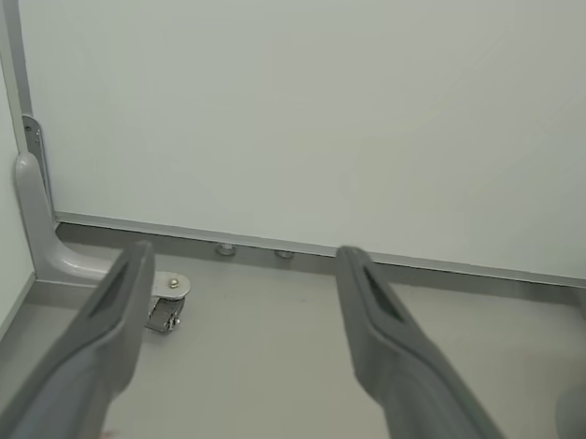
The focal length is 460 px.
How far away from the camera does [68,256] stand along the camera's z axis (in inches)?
22.35

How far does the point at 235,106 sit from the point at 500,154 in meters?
0.370

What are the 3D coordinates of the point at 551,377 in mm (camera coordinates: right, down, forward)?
(392, 241, 728)

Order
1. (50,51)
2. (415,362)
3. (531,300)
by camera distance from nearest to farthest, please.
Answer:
(415,362), (50,51), (531,300)

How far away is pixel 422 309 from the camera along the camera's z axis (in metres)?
0.788

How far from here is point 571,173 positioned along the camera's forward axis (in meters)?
0.693

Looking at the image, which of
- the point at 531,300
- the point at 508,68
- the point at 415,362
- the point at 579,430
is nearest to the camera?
the point at 415,362

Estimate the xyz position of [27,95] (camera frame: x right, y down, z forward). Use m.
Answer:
(-0.344, -0.163, 0.555)

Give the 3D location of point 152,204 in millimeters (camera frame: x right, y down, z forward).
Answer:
(-211, -24, 671)

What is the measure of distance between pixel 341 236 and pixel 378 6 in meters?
0.334

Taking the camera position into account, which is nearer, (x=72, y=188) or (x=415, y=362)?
(x=415, y=362)

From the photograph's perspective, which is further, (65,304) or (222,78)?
(65,304)

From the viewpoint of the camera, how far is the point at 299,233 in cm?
72.3

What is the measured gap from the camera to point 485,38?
0.570 meters

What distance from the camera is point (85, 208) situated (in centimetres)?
66.8

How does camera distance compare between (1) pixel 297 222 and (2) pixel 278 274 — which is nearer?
(1) pixel 297 222

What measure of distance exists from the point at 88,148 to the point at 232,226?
242mm

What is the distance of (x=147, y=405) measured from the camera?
1.777 feet

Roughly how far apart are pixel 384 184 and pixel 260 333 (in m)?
0.284

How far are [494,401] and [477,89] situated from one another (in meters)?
0.428

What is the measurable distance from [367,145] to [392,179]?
70 mm

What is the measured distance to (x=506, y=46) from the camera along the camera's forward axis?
1.890 feet

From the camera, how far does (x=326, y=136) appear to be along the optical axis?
0.629m
